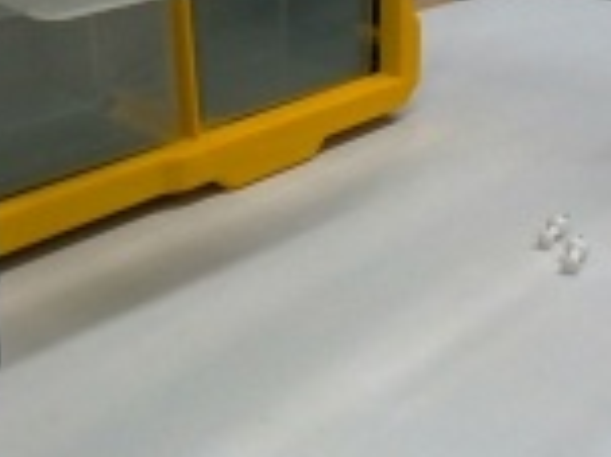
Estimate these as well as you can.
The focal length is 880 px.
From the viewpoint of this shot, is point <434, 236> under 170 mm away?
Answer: no
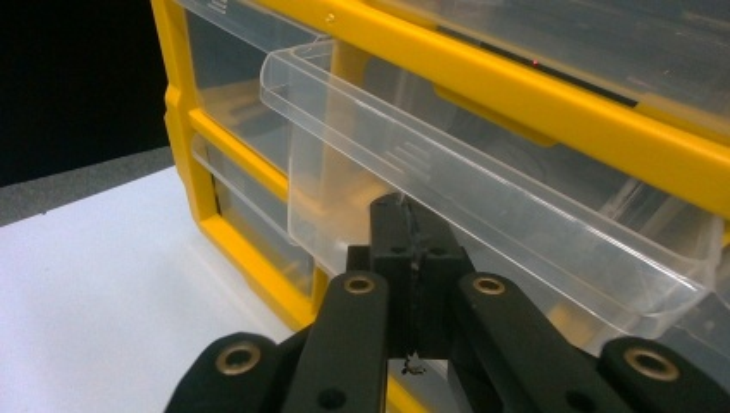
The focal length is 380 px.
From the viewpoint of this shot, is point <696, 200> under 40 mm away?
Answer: no
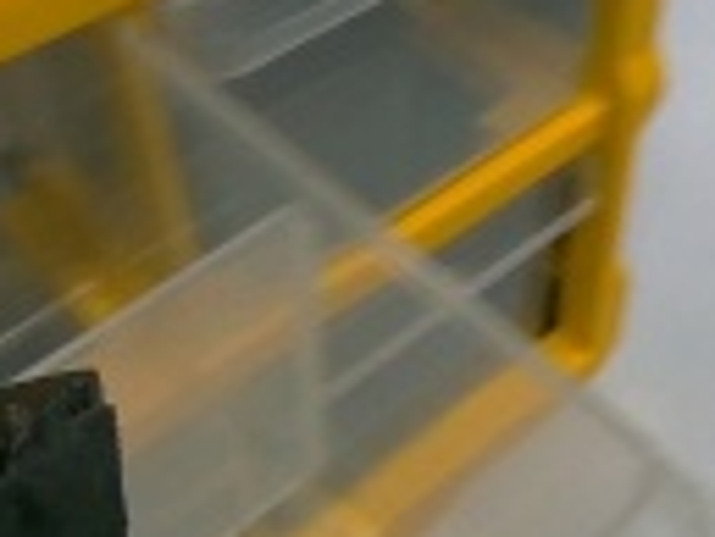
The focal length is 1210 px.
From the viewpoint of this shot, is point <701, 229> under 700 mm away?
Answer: yes
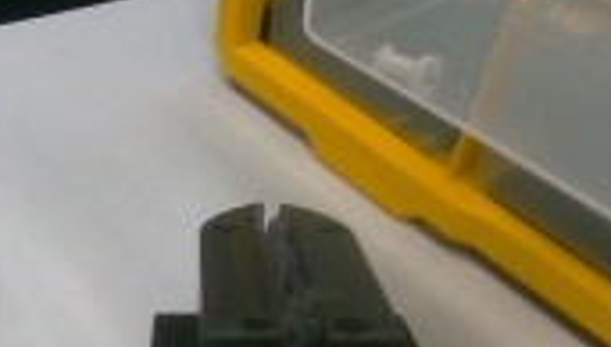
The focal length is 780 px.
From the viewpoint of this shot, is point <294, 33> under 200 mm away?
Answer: no
